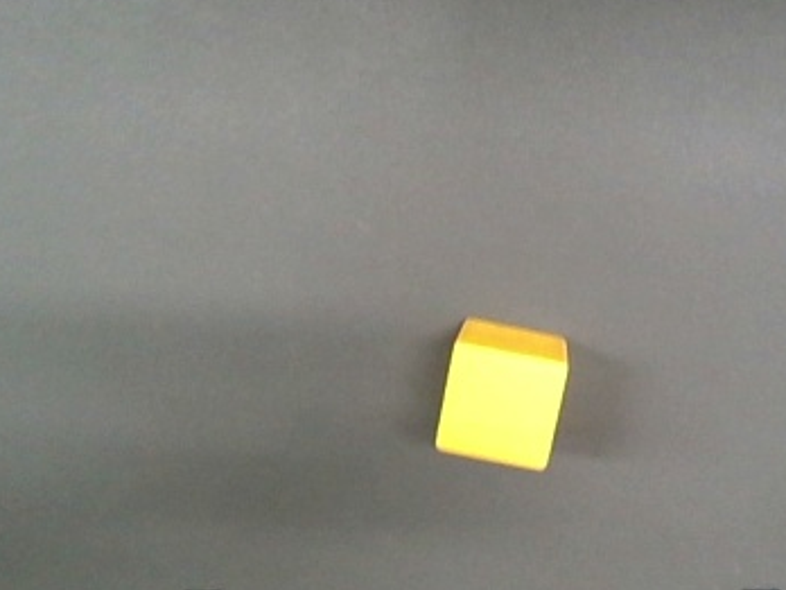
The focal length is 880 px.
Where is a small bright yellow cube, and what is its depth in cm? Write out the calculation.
Location: (509, 371)
Opposite edges: (490, 459), (517, 328)
Span in pixels = √((517 − 490)² + (459 − 328)²) = 134 px
Real span ≈ 6.1 cm
Distance from the camera = focal length × real span / span in pixels = 880 × 6.1 / 134 = 40.1 cm
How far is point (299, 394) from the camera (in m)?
0.428
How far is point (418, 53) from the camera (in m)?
0.398
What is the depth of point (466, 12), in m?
0.394
